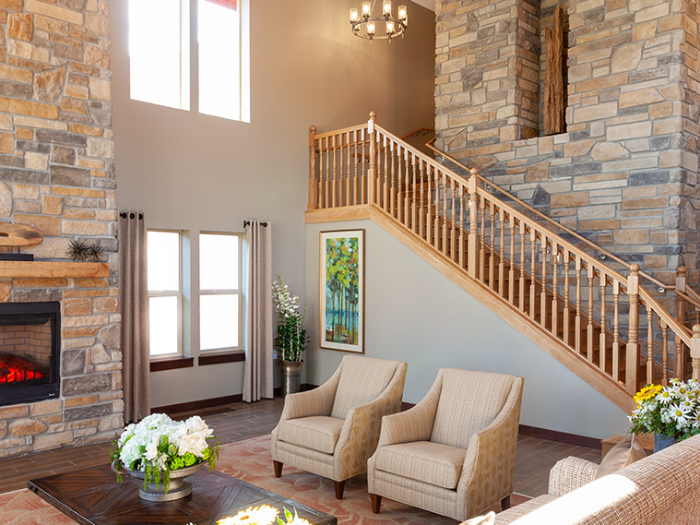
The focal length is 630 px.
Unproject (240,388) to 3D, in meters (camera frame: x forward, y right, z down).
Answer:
(7.77, -1.39, 1.59)

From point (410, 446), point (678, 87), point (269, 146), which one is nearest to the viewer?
point (410, 446)

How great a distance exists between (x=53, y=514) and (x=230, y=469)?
1399 mm

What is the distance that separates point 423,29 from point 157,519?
9478mm

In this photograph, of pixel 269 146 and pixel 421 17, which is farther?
pixel 421 17

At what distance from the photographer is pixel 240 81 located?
26.0 feet

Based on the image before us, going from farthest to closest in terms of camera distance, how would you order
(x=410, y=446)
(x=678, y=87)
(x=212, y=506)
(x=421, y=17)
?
(x=421, y=17) → (x=678, y=87) → (x=410, y=446) → (x=212, y=506)

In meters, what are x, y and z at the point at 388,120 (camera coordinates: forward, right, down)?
(9.98, 0.60, -2.23)

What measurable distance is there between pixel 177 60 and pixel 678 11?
551 cm

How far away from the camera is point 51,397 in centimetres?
560

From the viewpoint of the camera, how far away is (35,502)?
4.31 metres

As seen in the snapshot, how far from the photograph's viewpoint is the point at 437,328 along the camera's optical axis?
6926 mm

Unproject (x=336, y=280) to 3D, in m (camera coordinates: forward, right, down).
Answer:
(8.00, -0.19, 0.24)

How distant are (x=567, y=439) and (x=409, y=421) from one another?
242 cm

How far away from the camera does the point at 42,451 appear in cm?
549

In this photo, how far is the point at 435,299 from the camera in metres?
6.94

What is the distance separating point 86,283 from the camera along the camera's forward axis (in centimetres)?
583

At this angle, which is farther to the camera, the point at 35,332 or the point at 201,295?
the point at 201,295

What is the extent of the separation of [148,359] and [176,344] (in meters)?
0.63

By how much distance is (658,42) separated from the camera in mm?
6897

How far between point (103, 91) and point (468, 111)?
4.79 meters

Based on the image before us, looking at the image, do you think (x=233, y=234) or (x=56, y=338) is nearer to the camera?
(x=56, y=338)

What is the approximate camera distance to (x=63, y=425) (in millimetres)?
5629
